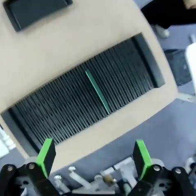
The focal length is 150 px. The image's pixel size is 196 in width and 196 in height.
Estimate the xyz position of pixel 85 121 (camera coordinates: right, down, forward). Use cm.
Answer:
(-3.6, 6.8, 42.8)

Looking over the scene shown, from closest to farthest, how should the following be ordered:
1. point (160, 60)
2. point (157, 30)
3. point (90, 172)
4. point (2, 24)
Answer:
point (2, 24) → point (160, 60) → point (157, 30) → point (90, 172)

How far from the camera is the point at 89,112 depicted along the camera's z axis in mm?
427

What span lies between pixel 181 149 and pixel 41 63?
205.1 cm

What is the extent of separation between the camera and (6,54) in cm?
37.4

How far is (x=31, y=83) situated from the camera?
1.323ft

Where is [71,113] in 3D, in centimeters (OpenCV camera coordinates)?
(-7.6, 4.5, 41.7)

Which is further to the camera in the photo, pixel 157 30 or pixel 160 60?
pixel 157 30

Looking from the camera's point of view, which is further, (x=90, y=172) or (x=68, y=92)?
(x=90, y=172)

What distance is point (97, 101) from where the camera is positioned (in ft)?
1.401

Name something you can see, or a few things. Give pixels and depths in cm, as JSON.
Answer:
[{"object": "BCB", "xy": [97, 92], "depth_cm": 41.7}]

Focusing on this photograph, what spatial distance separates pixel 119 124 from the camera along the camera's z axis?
473mm

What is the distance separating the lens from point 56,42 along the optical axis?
400mm

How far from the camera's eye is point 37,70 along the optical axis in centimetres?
40.2

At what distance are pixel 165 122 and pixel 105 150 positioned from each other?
0.769 meters

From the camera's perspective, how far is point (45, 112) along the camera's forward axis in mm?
402

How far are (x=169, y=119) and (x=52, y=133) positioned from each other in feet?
5.015

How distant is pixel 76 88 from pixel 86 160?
4.087 ft
